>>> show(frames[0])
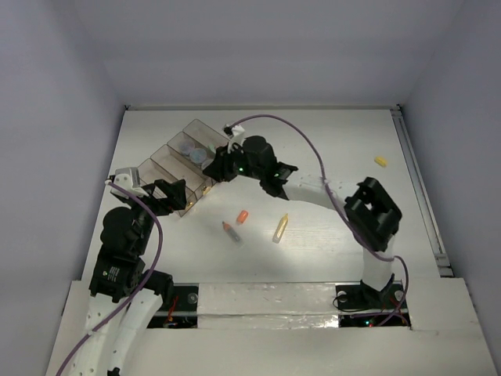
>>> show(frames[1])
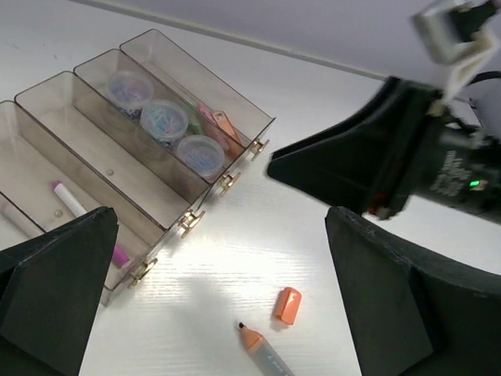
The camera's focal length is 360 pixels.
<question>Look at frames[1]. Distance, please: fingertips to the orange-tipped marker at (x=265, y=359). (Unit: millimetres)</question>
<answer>302</answer>
